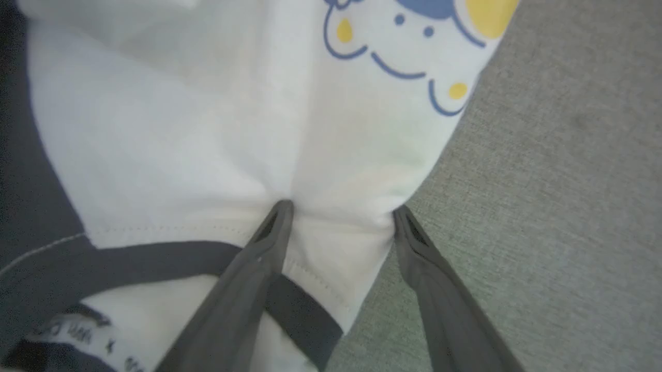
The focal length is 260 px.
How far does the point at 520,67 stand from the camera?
91 mm

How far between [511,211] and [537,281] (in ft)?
0.089

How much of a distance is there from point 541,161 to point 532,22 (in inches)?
2.09

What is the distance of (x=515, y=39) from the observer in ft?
0.303

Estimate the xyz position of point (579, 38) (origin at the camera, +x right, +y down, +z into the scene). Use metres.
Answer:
(0.094, -0.056, 0.091)

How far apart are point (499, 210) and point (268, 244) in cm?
8.1

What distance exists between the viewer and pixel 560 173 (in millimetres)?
89

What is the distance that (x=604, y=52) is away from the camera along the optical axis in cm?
9.1

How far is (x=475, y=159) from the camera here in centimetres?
9.1

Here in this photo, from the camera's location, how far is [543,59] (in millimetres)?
91

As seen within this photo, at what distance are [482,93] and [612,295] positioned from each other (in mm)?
88

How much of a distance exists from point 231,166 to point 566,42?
13.7 centimetres

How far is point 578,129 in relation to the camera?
89mm

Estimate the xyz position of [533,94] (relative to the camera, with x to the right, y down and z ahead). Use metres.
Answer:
(0.074, -0.033, 0.090)

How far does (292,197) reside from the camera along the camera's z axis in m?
0.107

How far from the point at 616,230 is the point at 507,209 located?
0.043m

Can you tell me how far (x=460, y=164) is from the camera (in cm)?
9.1

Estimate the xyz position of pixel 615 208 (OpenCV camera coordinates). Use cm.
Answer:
(10.5, 0.9, 8.8)
